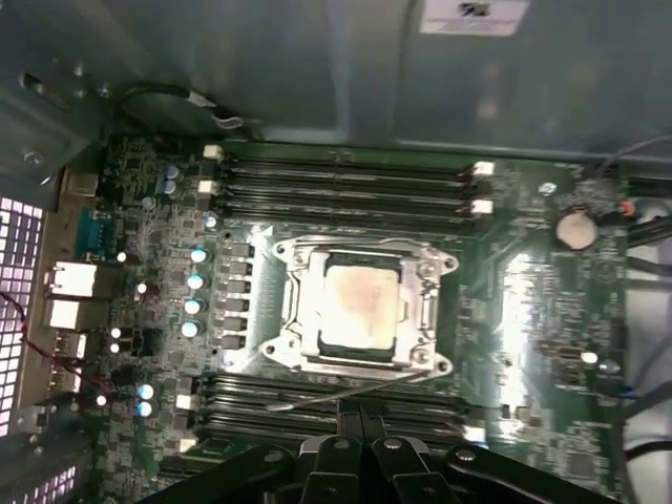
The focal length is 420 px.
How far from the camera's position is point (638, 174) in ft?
0.80

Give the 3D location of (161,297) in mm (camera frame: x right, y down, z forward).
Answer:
(-101, 23, 242)

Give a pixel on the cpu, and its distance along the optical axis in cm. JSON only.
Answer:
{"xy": [359, 305], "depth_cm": 22.6}

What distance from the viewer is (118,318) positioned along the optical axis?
24.1 centimetres

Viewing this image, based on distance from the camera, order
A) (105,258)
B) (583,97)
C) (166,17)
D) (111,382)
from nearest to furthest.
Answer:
(166,17)
(583,97)
(111,382)
(105,258)

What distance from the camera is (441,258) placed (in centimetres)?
23.2

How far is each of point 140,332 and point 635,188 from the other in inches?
11.83

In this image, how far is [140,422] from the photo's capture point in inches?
9.23

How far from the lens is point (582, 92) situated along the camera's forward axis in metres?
0.17

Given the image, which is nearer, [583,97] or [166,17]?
[166,17]

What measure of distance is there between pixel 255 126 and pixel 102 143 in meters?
0.08

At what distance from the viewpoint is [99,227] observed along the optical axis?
241 mm

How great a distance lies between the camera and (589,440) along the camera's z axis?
0.22 metres

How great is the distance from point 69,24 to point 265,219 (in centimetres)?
12.4

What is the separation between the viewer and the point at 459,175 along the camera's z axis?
0.766 ft

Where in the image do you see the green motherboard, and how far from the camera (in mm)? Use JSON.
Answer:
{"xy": [536, 305], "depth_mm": 228}

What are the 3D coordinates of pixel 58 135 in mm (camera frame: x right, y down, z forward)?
(-124, -55, 185)

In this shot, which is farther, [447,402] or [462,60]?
[447,402]

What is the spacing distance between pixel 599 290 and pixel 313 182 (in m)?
0.17
